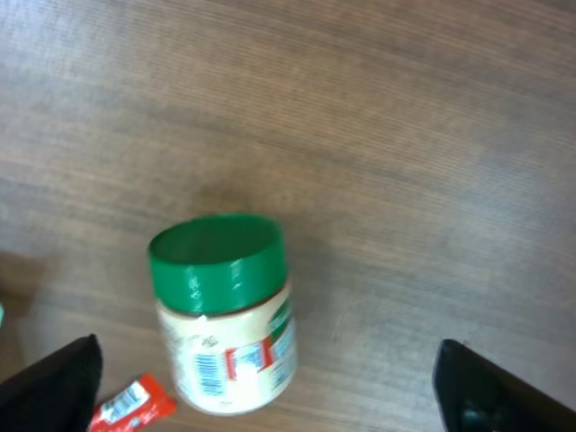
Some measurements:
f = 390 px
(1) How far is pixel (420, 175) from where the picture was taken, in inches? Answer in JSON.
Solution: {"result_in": 8.6}
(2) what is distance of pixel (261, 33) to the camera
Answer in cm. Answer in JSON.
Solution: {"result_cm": 18.9}
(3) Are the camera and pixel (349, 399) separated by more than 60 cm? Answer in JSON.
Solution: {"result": false}
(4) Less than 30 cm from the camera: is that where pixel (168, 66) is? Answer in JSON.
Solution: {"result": true}
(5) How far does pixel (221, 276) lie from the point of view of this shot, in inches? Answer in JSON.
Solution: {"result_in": 6.3}
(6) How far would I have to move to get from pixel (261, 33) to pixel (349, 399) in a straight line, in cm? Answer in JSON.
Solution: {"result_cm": 23.7}
